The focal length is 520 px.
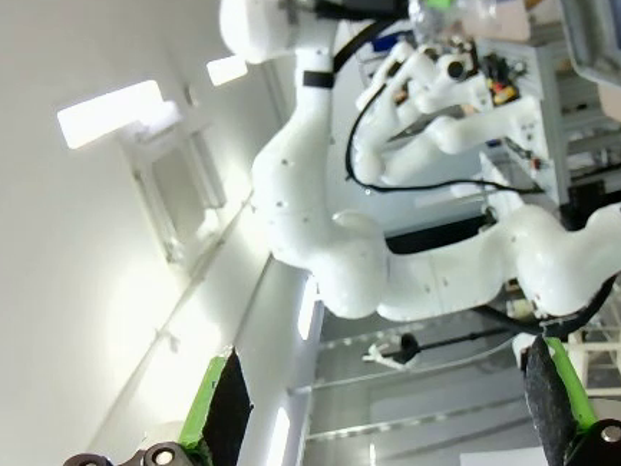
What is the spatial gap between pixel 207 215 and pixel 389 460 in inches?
85.74

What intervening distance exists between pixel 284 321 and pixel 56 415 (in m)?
2.810

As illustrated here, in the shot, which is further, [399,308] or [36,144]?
[36,144]

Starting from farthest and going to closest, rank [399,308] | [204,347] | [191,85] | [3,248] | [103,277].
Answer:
[191,85], [204,347], [103,277], [3,248], [399,308]

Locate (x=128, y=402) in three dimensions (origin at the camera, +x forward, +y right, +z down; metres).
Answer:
(2.078, -0.784, 0.717)

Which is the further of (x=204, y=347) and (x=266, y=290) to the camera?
(x=266, y=290)

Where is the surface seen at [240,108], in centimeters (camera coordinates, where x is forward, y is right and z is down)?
(466.7, -64.9, -112.7)

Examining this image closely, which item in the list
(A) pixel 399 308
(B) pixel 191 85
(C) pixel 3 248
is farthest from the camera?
(B) pixel 191 85

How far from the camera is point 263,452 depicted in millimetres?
3204

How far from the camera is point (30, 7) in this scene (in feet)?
6.545

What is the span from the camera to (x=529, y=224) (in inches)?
32.03

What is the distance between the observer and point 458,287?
2.659ft

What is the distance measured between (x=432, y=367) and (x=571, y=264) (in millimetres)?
3688

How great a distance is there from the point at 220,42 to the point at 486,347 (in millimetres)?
3588

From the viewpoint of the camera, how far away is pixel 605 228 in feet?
2.482

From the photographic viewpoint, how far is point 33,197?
1875mm

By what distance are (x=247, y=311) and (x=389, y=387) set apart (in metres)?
1.406

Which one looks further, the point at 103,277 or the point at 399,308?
the point at 103,277

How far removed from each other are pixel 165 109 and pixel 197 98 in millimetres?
619

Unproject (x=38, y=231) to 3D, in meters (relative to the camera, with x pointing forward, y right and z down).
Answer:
(1.859, -1.061, -0.001)

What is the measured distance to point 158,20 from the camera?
3.359 m

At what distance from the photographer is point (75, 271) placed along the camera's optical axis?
202.4cm

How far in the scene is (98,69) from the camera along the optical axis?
251.6cm
